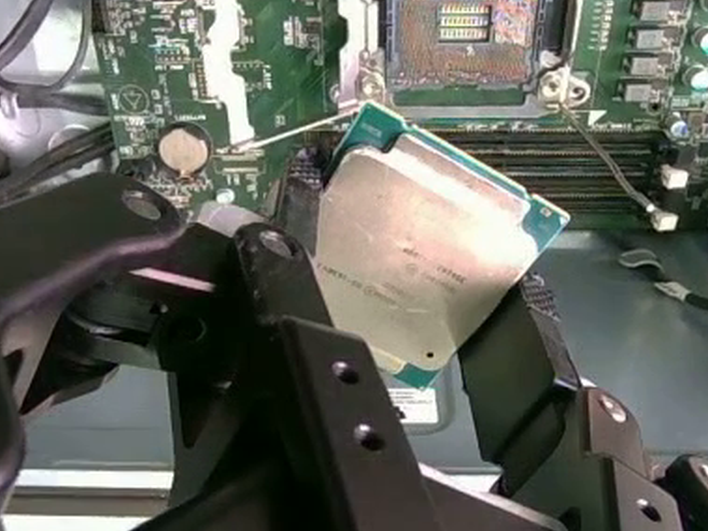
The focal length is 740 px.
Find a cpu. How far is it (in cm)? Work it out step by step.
Location: (421, 251)
Endpoints: (320, 198), (496, 304)
Size in pixels = sqrt((496 - 320)^2 + (304 - 198)^2) = 205 px
Physical size: about 4.2 cm
Depth = focal length * physical size / size in pixels = 740 * 4.2 / 205 = 15.2 cm
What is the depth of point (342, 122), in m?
0.304
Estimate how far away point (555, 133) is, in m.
0.302
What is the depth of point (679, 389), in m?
0.254
